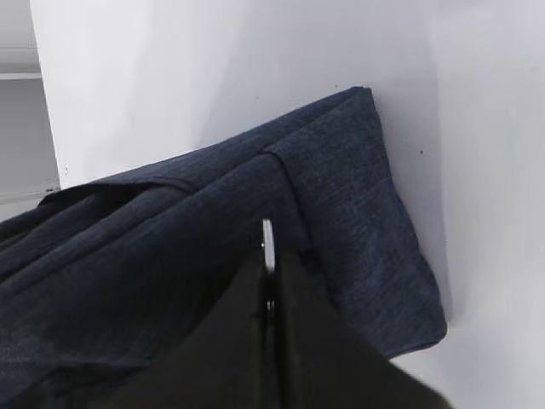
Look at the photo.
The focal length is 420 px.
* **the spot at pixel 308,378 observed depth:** 6.2 cm
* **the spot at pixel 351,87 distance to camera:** 21.1 cm
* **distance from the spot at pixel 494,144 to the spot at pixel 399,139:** 4.1 cm
